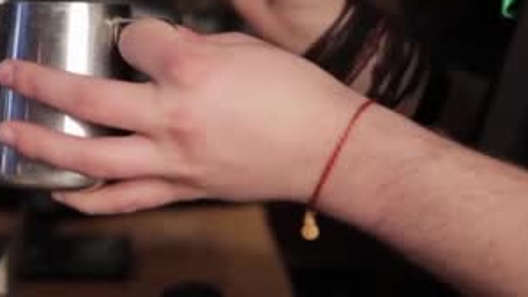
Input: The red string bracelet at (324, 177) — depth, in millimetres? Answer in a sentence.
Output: The red string bracelet at (324, 177) appears at a camera distance of 1214 mm.
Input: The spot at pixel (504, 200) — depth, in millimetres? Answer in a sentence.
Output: The spot at pixel (504, 200) appears at a camera distance of 1231 mm.
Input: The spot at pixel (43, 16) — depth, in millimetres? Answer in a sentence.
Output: The spot at pixel (43, 16) appears at a camera distance of 1215 mm.
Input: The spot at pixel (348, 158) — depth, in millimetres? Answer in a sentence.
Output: The spot at pixel (348, 158) appears at a camera distance of 1210 mm.
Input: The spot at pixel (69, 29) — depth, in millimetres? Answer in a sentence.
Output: The spot at pixel (69, 29) appears at a camera distance of 1214 mm.
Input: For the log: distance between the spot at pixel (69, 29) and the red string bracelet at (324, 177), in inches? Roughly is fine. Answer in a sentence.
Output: The Euclidean distance from the spot at pixel (69, 29) to the red string bracelet at (324, 177) measures 6 in.
